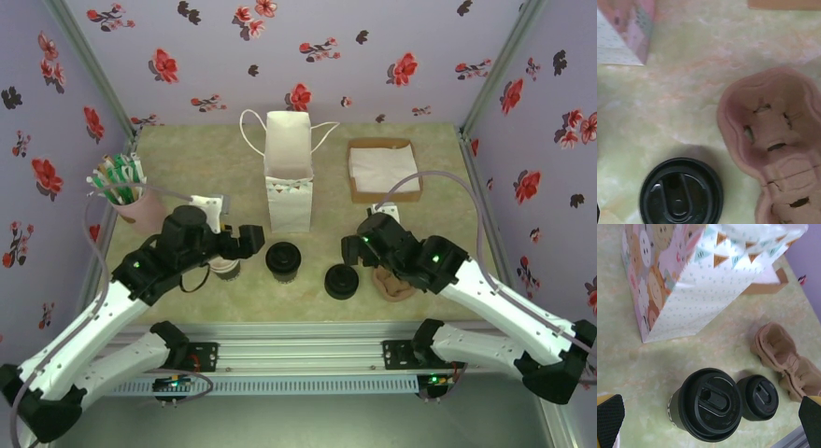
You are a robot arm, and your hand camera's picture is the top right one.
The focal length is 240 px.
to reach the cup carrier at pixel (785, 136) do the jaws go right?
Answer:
Yes
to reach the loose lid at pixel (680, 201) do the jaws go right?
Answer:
No
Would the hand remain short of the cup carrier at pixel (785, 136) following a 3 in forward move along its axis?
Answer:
Yes
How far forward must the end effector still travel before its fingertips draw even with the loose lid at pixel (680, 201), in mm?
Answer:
111 mm
